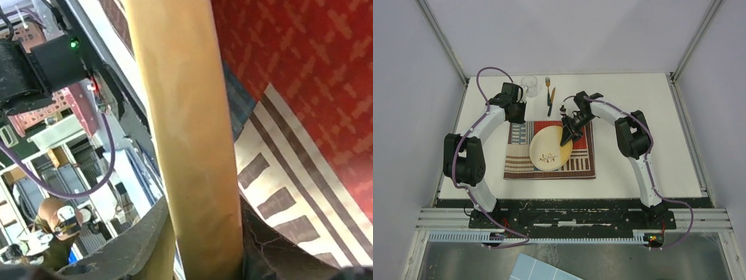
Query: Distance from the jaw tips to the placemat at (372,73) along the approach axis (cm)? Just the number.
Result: 0.9
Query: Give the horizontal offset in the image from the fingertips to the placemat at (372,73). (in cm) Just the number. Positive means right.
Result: 5.3
